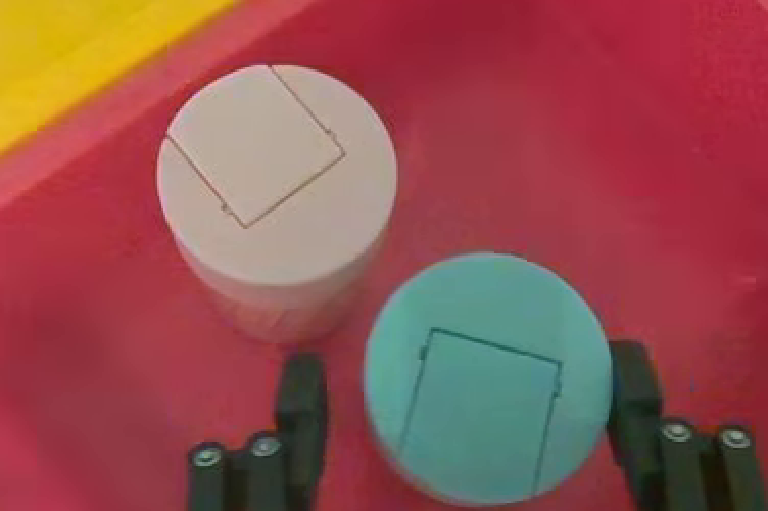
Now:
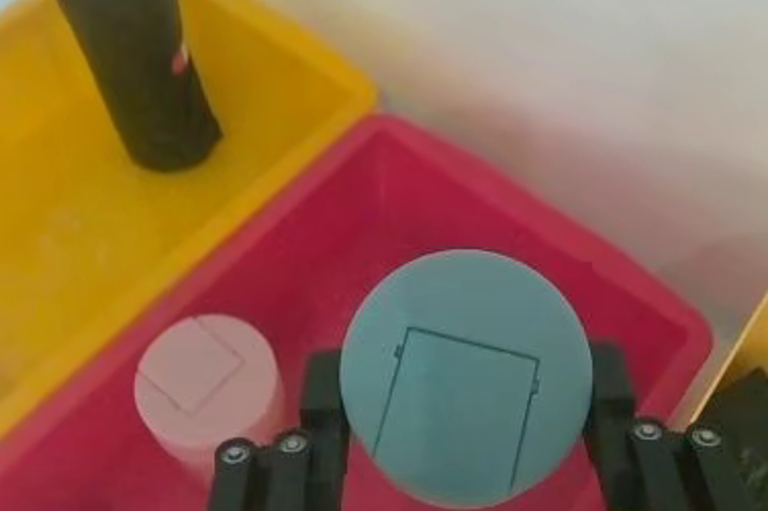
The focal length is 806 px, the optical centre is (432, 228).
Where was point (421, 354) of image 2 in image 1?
moved
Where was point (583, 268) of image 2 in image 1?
out of view
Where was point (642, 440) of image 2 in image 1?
on the gripper
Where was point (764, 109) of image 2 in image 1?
out of view
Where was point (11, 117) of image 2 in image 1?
out of view
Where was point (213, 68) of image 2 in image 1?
out of view
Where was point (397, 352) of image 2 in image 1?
moved
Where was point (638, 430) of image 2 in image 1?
on the gripper
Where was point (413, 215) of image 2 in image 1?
out of view
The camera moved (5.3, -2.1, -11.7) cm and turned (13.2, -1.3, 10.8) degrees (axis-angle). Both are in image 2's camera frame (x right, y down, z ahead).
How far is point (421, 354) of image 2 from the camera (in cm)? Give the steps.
In image 1: it moved, so can't triangulate
Depth ≈ 15.6 cm
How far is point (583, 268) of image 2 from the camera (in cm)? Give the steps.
In image 1: out of view, so can't triangulate
Depth ≈ 33.4 cm
